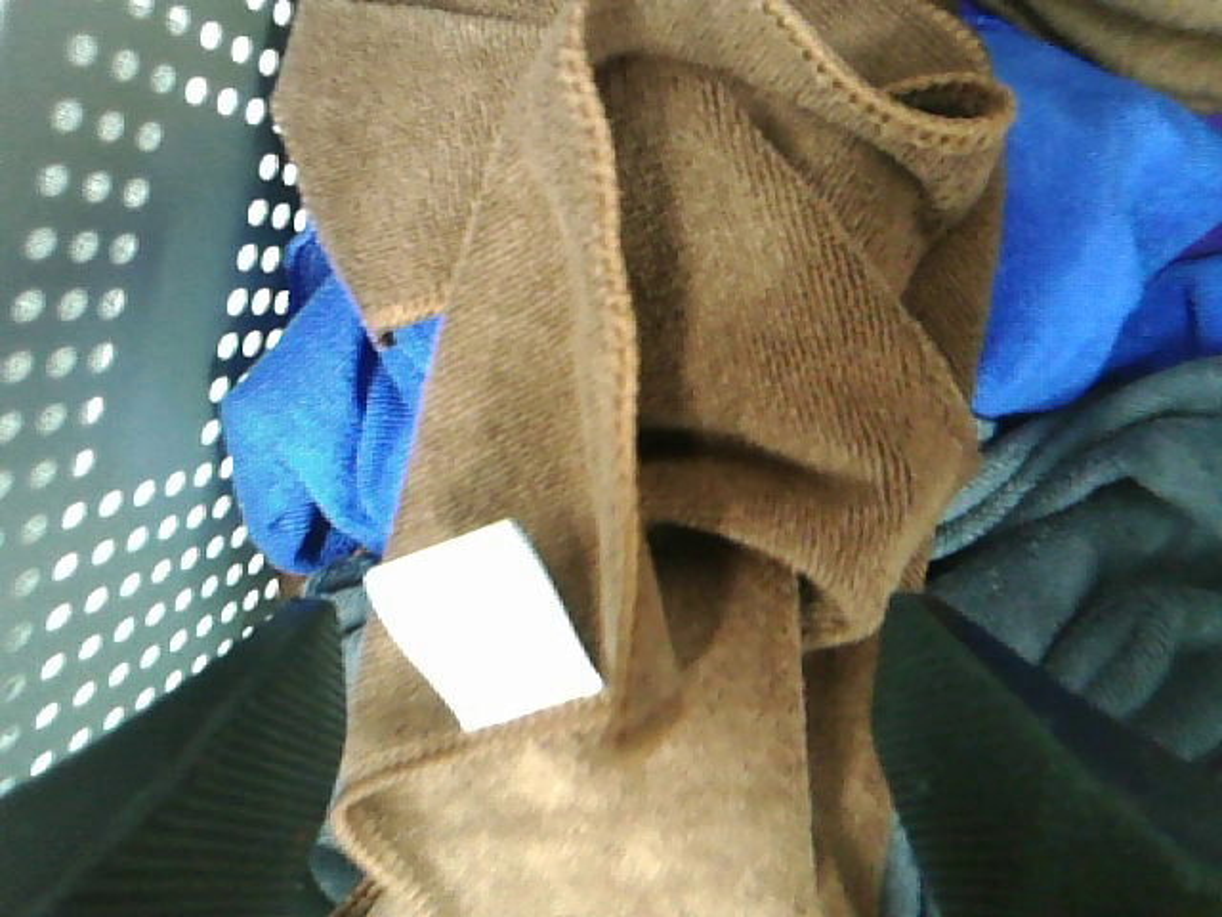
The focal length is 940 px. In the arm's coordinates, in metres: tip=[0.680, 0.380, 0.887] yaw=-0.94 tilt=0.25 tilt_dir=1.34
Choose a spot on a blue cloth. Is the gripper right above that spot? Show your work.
Blue cloth: at (1089, 213)
Going straight down, the gripper lands at: (607, 664)
Gap right in the picture: about 0.081 m
Gap up in the picture: about 0.062 m
Picture right, in the arm's axes = (cos(yaw), sin(yaw)) = (cos(-0.94), sin(-0.94)) = (0.590, -0.808)
Picture up, in the arm's axes = (-sin(yaw), cos(yaw)) = (0.808, 0.590)
Move = gap right * picture right + gap up * picture up = 0.081 * (0.590, -0.808) + 0.062 * (0.808, 0.590) = (0.098, -0.029) m
Target = tip + move = (0.680, 0.380) + (0.098, -0.029) = (0.778, 0.351) m
Length of the move = sqrt(0.098^2 + (-0.029)^2) = 0.102 m
Lined up (within 0.02 m)? 0.102 >= 0.02, so no
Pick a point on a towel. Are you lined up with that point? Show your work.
Towel: at (726, 365)
Going straight down, the gripper lands at: (607, 664)
Gap right in the picture: about 0.013 m
Gap up in the picture: about 0.035 m
Picture right, in the arm's axes = (cos(yaw), sin(yaw)) = (cos(-0.94), sin(-0.94)) = (0.590, -0.808)
Picture up, in the arm's axes = (-sin(yaw), cos(yaw)) = (0.808, 0.590)
Move = gap right * picture right + gap up * picture up = 0.013 * (0.590, -0.808) + 0.035 * (0.808, 0.590) = (0.036, 0.010) m
Target = tip + move = (0.680, 0.380) + (0.036, 0.010) = (0.716, 0.390) m
Length of the move = sqrt(0.036^2 + 0.010^2) = 0.037 m
Lined up (within 0.02 m)? 0.037 >= 0.02, so no
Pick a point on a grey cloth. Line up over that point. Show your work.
Grey cloth: at (1098, 575)
Going straight down, the gripper lands at: (607, 664)
Gap right in the picture: about 0.089 m
Gap up in the picture: about -0.010 m (as if seen from straight overhead; perspective puts the point's pixel above the landing spot)
Picture right, in the arm's axes = (cos(yaw), sin(yaw)) = (cos(-0.94), sin(-0.94)) = (0.590, -0.808)
Picture up, in the arm's axes = (-sin(yaw), cos(yaw)) = (0.808, 0.590)
Move = gap right * picture right + gap up * picture up = 0.089 * (0.590, -0.808) + (-0.010) * (0.808, 0.590) = (0.044, -0.078) m
Target = tip + move = (0.680, 0.380) + (0.044, -0.078) = (0.724, 0.302) m
Length of the move = sqrt(0.044^2 + (-0.078)^2) = 0.090 m
Already lined up (within 0.02 m)? 0.090 >= 0.02, so no
